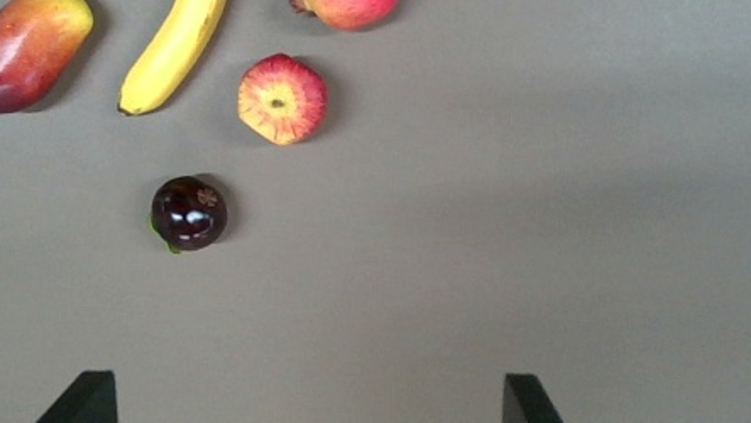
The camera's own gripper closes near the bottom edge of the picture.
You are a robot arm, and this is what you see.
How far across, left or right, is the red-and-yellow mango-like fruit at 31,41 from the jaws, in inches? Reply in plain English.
I'd say 9.2 inches left.
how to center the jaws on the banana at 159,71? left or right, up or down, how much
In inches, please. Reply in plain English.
5.5 inches left and 3.9 inches up, roughly.
